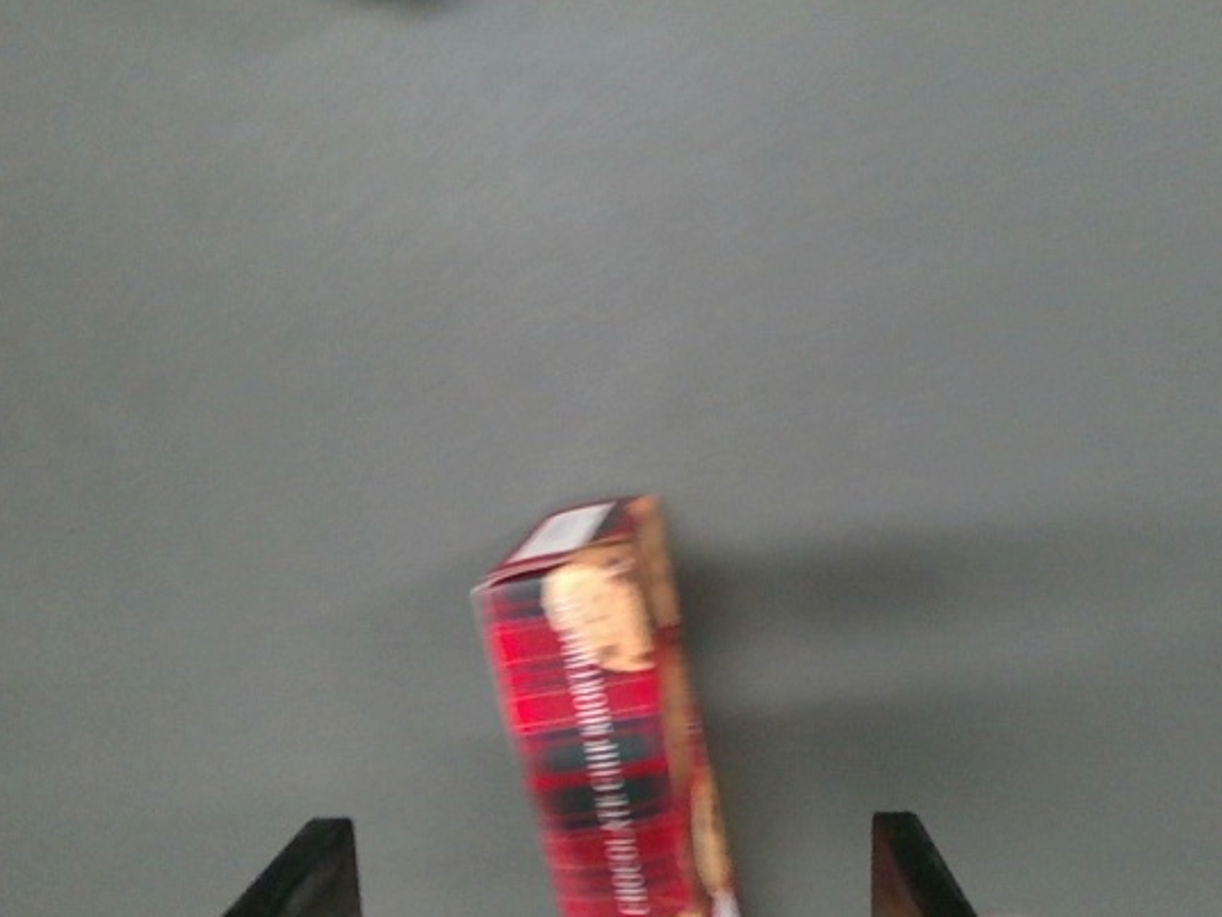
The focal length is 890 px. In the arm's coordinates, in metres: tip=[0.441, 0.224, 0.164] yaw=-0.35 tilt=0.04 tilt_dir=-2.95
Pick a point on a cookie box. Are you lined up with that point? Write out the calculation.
Cookie box: at (577, 607)
Spot straight below the gripper: (635, 678)
Offset right in the picture: about -0.015 m
Offset up in the picture: about 0.020 m
Picture right, in the arm's axes = (cos(yaw), sin(yaw)) = (cos(-0.35), sin(-0.35)) = (0.939, -0.343)
Picture up, in the arm's axes = (-sin(yaw), cos(yaw)) = (0.343, 0.939)
Move = offset right * picture right + offset up * picture up = -0.015 * (0.939, -0.343) + 0.020 * (0.343, 0.939) = (-0.007, 0.024) m
New position = tip + move = (0.441, 0.224) + (-0.007, 0.024) = (0.434, 0.248) m
Distance to move = sqrt((-0.007)^2 + 0.024^2) = 0.025 m
Lined up (within 0.02 m)? 0.025 >= 0.02, so no
